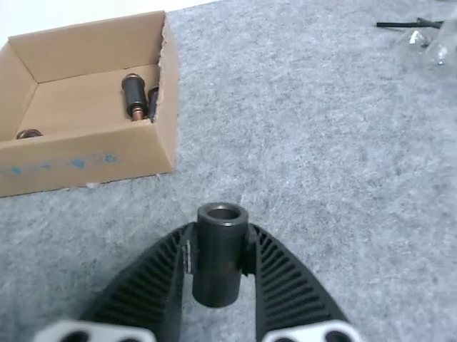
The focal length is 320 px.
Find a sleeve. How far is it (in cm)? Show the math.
Location: (218, 260)
Edge pixels: (211, 307), (226, 203)
Apparent span = √((226 - 211)² + (307 - 203)²) = 105 px
Physical span ≈ 4.2 cm
Depth = focal length · physical span / apparent span = 320 · 4.2 / 105 = 12.8 cm
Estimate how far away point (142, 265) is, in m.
0.096
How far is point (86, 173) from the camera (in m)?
0.232
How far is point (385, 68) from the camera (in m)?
0.282
